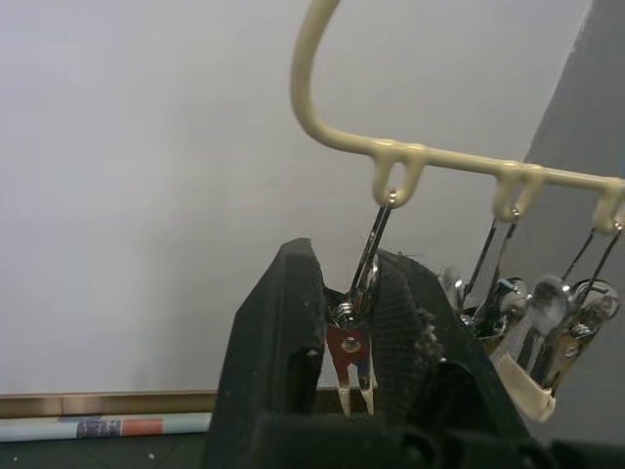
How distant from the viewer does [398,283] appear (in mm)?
81

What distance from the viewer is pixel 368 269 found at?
0.100 m

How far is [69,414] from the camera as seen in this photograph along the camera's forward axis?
90.9cm

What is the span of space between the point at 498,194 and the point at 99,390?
104.4cm

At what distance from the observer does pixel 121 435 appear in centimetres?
93.1

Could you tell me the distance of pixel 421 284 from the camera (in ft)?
0.261

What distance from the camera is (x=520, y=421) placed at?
0.061 m

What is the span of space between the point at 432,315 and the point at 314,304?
0.072 ft

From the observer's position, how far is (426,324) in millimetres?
69

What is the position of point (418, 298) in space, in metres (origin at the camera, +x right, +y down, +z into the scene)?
(0.020, 0.012, 0.075)

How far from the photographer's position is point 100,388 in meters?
0.902

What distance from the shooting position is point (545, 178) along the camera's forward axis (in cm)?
10.7

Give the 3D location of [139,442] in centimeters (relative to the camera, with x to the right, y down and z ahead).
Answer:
(-43.0, 50.5, 93.3)

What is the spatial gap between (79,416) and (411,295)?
3.634 feet

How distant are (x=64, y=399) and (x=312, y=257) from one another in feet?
3.489

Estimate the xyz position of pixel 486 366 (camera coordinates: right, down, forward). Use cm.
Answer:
(3.0, 2.3, 6.7)
